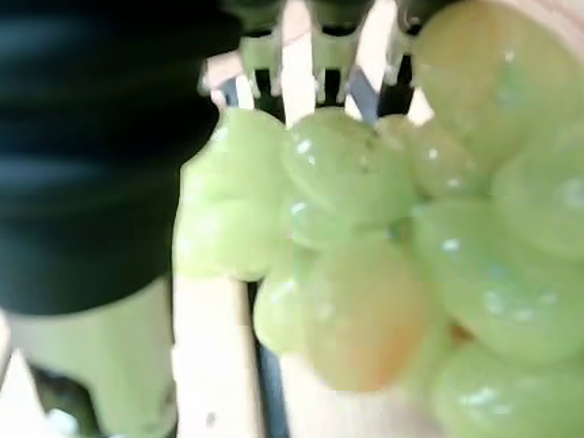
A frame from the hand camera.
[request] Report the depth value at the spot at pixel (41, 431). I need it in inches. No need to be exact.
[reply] About 8 inches from the camera.
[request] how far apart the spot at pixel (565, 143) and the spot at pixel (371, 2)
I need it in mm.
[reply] About 55 millimeters apart.
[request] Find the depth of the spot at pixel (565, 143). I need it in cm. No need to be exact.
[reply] I'd estimate 10 centimeters.
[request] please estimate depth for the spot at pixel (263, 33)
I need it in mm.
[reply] It's 119 millimeters away.
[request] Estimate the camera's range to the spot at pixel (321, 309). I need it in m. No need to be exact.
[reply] The camera is 0.10 meters from the spot at pixel (321, 309).
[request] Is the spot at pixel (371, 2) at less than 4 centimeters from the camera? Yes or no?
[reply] No.
